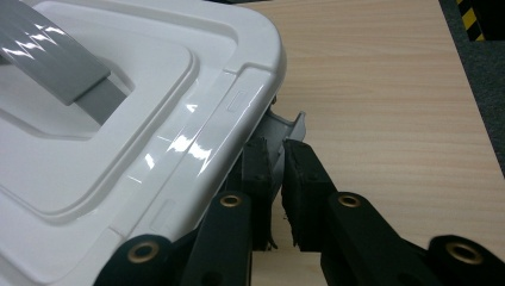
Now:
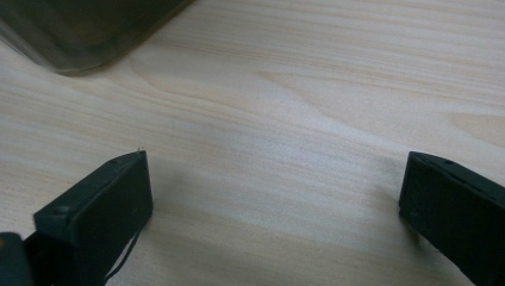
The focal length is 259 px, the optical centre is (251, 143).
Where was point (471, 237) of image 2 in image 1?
on the gripper
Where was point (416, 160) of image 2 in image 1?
on the gripper
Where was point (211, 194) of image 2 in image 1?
out of view
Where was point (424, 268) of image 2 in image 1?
out of view
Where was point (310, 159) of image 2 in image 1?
out of view
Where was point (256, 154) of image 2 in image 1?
out of view
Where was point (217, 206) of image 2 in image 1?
out of view
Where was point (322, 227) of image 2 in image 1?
out of view
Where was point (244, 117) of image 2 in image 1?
out of view
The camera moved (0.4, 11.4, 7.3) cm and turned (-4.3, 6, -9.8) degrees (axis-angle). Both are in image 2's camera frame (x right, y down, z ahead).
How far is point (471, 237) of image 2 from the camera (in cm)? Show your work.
Same point in image 1: it moves with the camera, so can't triangulate
Estimated depth ≈ 6.5 cm
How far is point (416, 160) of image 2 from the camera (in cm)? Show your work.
Same point in image 1: it moves with the camera, so can't triangulate
Estimated depth ≈ 7.8 cm
